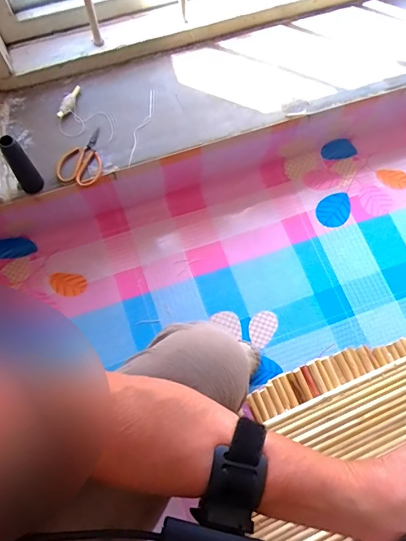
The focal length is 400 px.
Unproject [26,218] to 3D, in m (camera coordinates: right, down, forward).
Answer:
(-0.329, -0.097, 0.742)

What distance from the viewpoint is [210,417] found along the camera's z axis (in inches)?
10.96

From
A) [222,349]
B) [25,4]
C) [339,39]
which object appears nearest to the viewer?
[222,349]

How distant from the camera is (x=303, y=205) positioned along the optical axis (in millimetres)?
840

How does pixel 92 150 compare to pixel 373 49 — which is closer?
pixel 92 150

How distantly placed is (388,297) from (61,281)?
64.9 cm

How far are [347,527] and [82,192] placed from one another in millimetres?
631

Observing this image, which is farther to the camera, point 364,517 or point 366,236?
point 366,236

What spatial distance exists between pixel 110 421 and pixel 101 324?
54.8cm

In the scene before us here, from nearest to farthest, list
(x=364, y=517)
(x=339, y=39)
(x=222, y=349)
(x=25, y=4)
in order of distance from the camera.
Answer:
1. (x=364, y=517)
2. (x=222, y=349)
3. (x=25, y=4)
4. (x=339, y=39)

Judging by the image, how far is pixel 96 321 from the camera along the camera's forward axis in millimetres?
792

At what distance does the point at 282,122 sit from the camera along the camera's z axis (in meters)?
0.72

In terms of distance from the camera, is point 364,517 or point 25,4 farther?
point 25,4

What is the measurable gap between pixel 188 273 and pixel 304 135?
359mm

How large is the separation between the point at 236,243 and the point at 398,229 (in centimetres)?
33.4

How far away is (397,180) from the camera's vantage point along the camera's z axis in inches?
33.53

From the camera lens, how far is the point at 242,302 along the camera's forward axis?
784mm

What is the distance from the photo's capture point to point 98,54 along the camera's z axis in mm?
737

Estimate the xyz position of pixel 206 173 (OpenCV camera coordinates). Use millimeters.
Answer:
(6, -195, 795)

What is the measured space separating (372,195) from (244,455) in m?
0.72

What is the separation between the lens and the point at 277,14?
761 millimetres

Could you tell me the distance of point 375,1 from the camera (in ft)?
2.54

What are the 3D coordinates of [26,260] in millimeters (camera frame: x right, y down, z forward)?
(-361, -21, 810)
